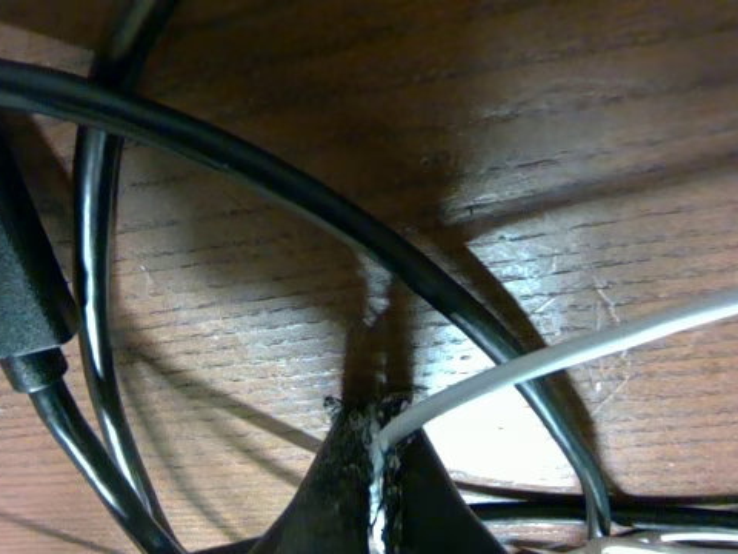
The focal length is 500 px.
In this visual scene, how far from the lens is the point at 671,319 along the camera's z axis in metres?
0.07

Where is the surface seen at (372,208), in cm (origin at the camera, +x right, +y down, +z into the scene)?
(0.1, -0.9, 6.8)

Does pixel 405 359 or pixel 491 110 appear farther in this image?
pixel 405 359

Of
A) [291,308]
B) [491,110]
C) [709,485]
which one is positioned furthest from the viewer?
[709,485]

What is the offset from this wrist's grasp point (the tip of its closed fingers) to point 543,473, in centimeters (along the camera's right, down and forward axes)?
(3.8, 0.7, 1.1)

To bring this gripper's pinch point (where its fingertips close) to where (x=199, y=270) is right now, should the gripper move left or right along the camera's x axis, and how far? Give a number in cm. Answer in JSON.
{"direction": "left", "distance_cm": 2.5}

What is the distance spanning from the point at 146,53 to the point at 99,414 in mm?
64

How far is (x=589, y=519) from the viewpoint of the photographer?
0.358ft

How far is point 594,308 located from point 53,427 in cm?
8.8

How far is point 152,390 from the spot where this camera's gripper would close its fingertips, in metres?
0.04

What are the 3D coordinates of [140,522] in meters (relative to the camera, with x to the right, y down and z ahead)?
(-0.044, 0.047, 0.094)

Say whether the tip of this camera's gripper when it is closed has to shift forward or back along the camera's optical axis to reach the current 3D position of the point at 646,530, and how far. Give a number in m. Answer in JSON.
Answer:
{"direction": "forward", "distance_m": 0.019}

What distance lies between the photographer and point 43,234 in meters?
0.07

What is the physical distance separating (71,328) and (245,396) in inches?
1.34

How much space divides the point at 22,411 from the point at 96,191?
0.213ft

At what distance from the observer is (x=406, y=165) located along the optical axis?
0.208 feet

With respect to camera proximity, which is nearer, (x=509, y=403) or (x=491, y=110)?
(x=491, y=110)

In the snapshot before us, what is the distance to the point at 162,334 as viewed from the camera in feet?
0.28

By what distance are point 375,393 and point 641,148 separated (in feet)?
0.19

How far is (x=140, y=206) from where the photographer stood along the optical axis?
0.07 metres

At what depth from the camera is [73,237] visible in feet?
0.23

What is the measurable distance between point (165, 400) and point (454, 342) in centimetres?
5.7

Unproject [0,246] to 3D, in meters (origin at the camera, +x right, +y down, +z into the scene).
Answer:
(-0.047, -0.004, 0.063)

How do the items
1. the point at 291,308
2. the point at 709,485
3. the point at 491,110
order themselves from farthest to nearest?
the point at 709,485
the point at 291,308
the point at 491,110

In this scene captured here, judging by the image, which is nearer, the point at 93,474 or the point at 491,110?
the point at 491,110

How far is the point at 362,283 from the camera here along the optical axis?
0.250 ft

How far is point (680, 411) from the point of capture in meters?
0.09
